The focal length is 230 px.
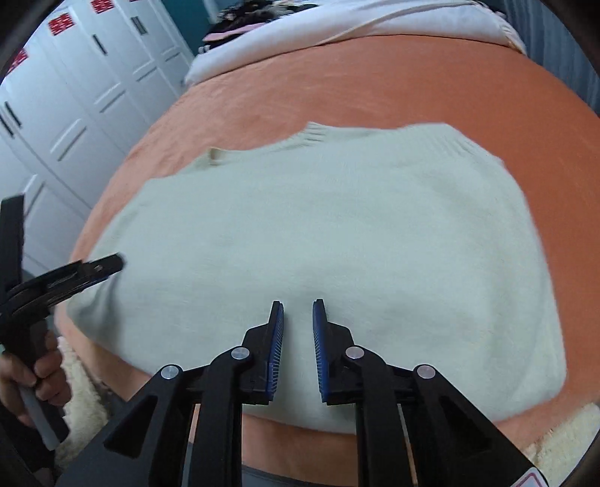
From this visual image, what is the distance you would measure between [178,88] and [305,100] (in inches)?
70.87

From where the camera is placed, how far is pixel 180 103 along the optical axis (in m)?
0.67

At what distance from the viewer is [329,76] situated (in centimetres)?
38.4

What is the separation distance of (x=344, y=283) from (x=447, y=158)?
0.503ft

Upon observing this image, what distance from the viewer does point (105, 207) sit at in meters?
0.41

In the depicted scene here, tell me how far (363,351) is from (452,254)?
94 millimetres

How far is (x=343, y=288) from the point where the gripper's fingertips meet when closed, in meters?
0.03

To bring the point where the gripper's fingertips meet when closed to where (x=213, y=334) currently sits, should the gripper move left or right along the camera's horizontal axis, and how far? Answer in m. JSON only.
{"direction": "left", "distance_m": 0.062}

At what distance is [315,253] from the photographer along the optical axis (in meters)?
0.16

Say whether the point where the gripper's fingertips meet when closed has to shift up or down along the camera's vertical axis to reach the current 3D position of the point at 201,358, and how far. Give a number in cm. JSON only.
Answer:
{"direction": "down", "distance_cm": 3.6}

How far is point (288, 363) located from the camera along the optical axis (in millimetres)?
123

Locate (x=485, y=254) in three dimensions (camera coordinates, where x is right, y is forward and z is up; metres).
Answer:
(0.121, 0.120, -0.001)

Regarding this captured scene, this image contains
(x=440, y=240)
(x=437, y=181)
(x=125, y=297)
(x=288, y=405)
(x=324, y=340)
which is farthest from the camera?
(x=125, y=297)

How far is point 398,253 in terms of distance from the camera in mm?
141

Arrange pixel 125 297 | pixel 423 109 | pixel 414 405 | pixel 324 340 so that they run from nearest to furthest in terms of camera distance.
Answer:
1. pixel 414 405
2. pixel 324 340
3. pixel 125 297
4. pixel 423 109

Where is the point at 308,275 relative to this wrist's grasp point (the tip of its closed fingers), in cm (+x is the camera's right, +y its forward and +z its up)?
(0.3, 2.0, 2.2)

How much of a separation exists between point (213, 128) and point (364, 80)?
308 mm

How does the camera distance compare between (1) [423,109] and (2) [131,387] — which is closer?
(2) [131,387]

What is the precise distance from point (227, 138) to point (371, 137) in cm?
25.0

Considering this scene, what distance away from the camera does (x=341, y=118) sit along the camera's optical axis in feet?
0.92

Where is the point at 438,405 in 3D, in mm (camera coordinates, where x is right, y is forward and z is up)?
(42, 51, -47)

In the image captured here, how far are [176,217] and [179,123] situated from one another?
18.39 inches

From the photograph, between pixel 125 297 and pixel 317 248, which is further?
pixel 125 297

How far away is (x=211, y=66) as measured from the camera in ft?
2.29

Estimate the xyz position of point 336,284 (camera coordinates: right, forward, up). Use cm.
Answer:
(2.1, 14.1, -1.9)

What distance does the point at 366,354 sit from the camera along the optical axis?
78 mm

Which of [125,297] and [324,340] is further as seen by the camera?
[125,297]
